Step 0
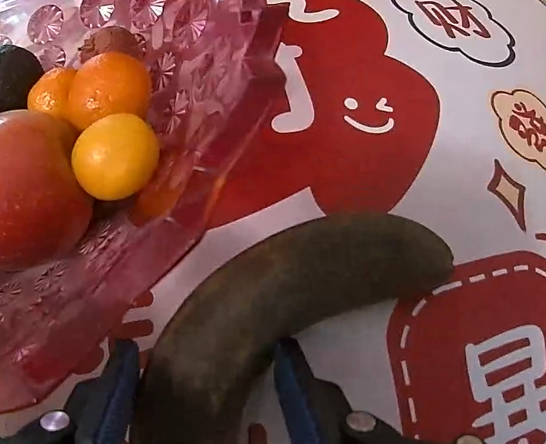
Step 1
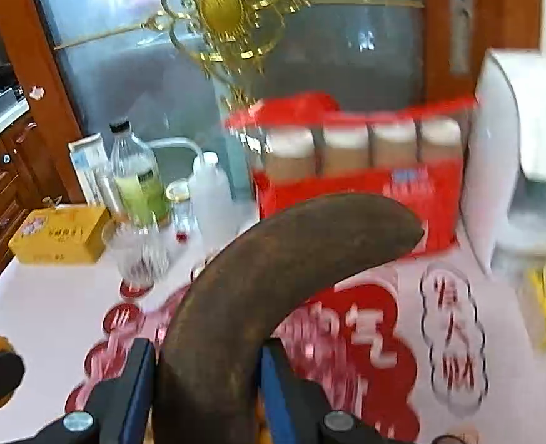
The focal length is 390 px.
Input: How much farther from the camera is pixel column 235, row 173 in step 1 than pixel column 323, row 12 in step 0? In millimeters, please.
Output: 465
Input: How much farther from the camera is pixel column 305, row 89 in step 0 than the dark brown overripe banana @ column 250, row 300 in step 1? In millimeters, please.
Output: 76
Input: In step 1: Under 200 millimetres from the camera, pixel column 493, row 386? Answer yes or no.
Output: no
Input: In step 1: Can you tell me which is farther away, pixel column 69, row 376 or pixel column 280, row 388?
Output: pixel column 69, row 376
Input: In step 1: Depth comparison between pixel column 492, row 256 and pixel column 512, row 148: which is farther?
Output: pixel column 492, row 256
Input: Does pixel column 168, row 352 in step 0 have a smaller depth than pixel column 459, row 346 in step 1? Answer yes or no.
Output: yes
